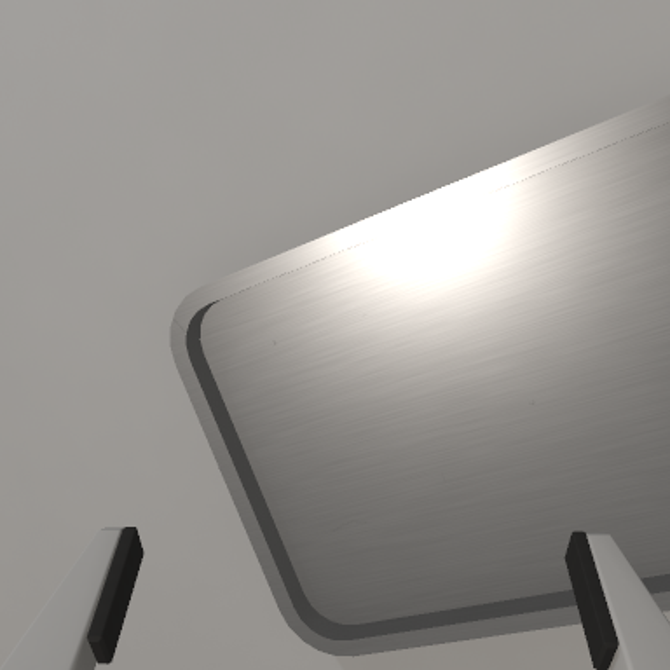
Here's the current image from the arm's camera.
Query: Are my finger tips less than 60 mm off from the tray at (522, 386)?
Result: no
Query: How far left/right must the TCP travel to sit in line with the surface at (451, 248)? Answer in mm. A rough figure will do.
Result: right: 23
Query: The gripper tips — how far from the surface at (166, 360)? Answer in mm. A rough figure will do.
Result: 120
Query: I need to center on the surface at (503, 648). Shift left or right?
Result: right
